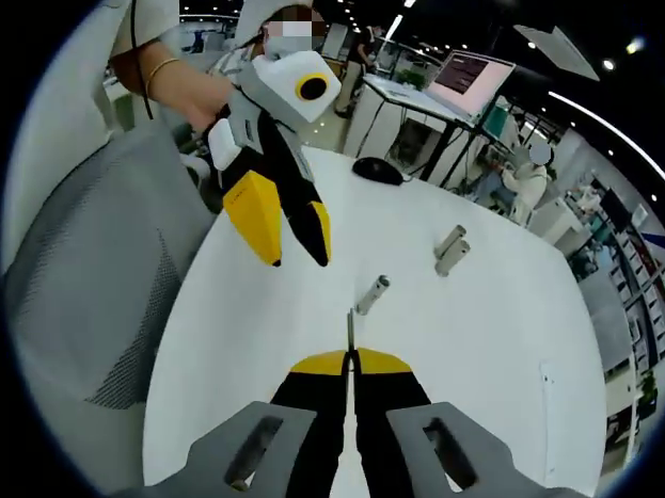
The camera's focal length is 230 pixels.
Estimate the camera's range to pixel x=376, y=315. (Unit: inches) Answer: 9.9 inches.
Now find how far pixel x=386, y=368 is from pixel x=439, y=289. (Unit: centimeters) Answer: 25.5 centimeters.
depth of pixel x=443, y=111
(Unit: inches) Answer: 17.7 inches.
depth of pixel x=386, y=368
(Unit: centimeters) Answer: 8.3 centimeters.
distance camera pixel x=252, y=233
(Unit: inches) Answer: 4.3 inches.
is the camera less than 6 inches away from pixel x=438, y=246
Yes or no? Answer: No.
